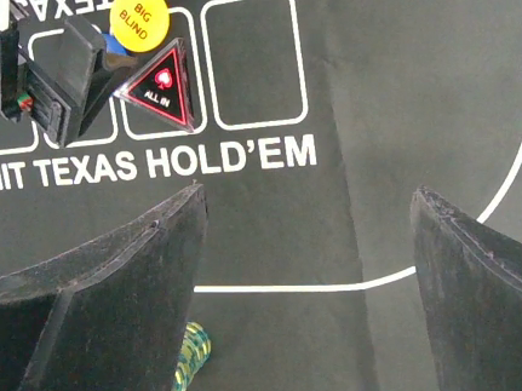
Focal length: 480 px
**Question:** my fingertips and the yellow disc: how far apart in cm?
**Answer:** Approx. 26.9 cm

